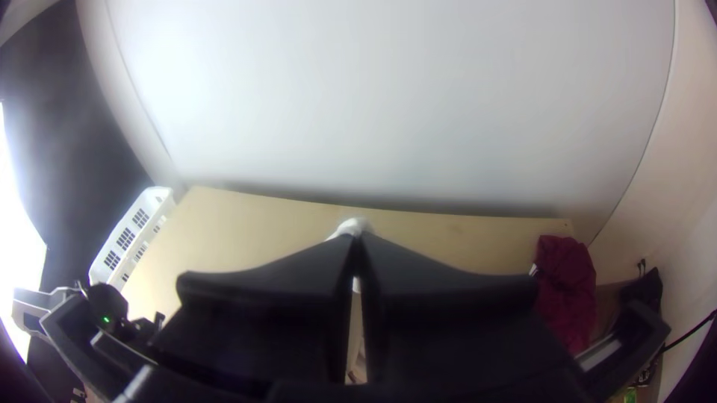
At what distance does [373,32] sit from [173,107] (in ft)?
2.658

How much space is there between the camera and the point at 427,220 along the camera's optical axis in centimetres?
56.6

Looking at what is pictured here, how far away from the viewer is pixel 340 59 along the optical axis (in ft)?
1.657

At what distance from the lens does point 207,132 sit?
0.801 meters

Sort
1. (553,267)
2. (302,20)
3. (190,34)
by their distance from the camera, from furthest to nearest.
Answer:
(190,34)
(302,20)
(553,267)

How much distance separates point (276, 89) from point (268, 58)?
8.6 centimetres

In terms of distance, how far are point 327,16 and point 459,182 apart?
505mm

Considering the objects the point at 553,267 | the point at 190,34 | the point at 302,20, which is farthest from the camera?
the point at 190,34

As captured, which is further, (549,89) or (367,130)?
(367,130)

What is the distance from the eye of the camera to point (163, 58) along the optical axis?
0.635m

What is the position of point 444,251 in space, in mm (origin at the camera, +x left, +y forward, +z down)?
(-179, 497, 167)

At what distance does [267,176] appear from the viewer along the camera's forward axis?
848 mm

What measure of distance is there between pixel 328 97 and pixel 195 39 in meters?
0.453

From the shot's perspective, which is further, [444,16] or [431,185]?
[431,185]

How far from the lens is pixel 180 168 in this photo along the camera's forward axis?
1.054 m

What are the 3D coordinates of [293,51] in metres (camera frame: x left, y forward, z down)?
(0.146, 0.519, -0.270)

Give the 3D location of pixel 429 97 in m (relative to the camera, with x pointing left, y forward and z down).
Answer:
(-0.146, 0.508, -0.154)

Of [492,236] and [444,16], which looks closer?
[444,16]

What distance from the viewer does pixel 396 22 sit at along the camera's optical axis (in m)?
0.421

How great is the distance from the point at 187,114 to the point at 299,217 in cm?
59.9

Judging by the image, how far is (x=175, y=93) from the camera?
2.386 ft

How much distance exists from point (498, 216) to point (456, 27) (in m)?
0.534

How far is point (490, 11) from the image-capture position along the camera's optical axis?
1.151ft
